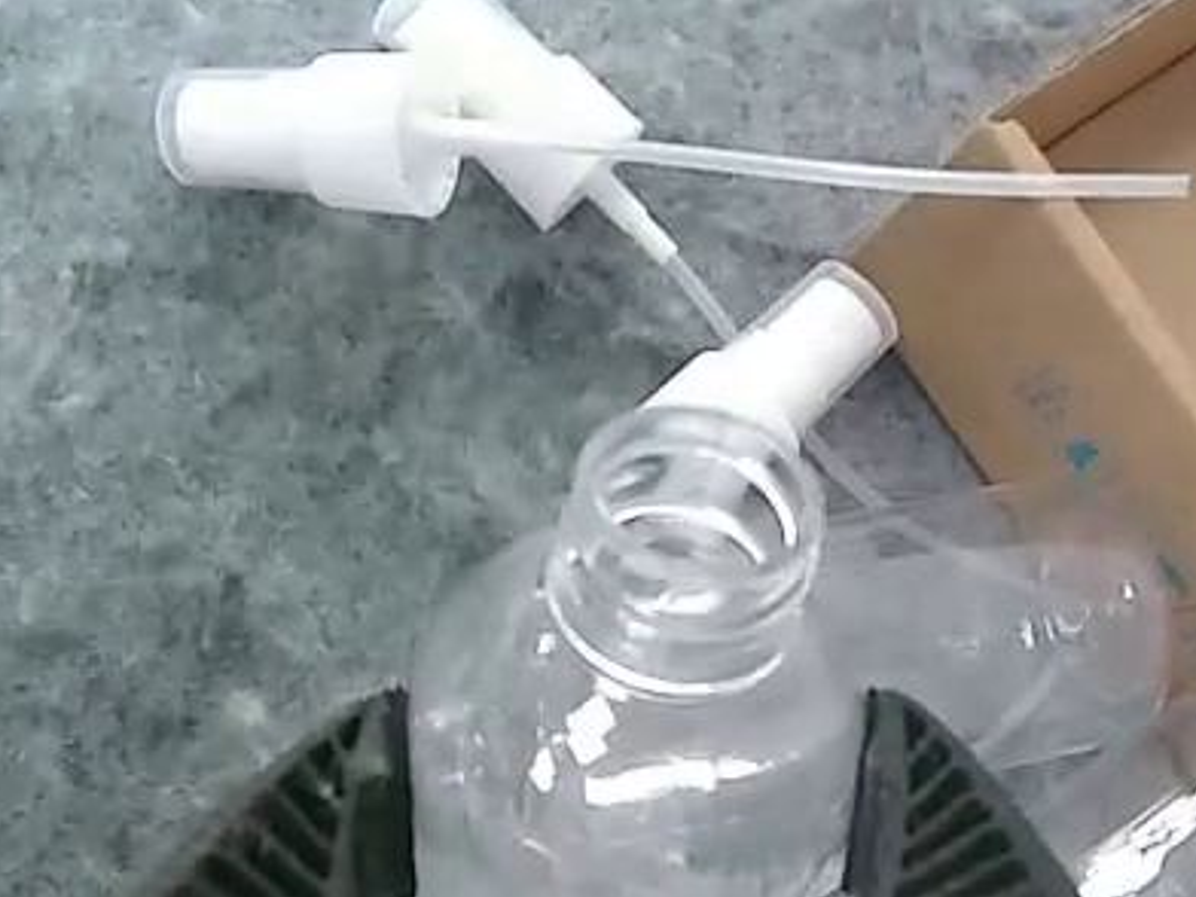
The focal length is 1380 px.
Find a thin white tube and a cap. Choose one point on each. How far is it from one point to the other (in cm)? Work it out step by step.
Thin white tube: at (471, 135), depth ≈ 20.1 cm
Cap: at (321, 132), depth ≈ 19.5 cm
Gap across the image ≈ 2.0 cm
Depth gap = 20.1 - 19.5 = 0.6 cm
Distance = √(gap across the image² + depth gap²) = √(2.0² + 0.6²) = 2.1 cm
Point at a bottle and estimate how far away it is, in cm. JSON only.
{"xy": [715, 761], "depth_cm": 14.5}
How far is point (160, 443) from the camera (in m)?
0.203
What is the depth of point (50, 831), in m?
0.190
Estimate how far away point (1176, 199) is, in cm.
24.9
